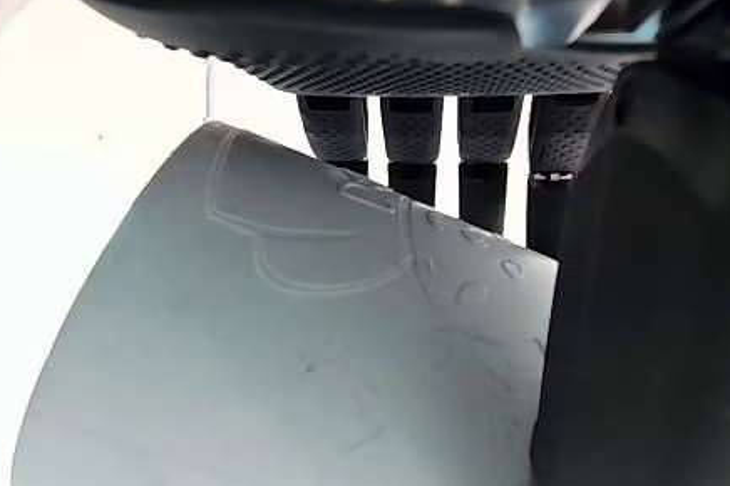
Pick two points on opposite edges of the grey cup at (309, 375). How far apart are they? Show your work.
Physical span ≈ 6.3 cm
Edge pixels: (78, 298), (527, 448)
Span in the image = √((527 - 78)² + (448 - 298)²) = 473 px
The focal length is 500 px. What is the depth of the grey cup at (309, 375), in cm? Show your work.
Distance = focal length × physical span / span in the image = 500 × 6.3 / 473 = 6.7 cm
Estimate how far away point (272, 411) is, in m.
0.07
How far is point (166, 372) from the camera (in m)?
0.07
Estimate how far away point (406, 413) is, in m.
0.07
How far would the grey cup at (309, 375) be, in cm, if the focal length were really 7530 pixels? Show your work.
Distance = focal length × physical span / span in the image = 7530 × 6.3 / 473 = 100.3 cm
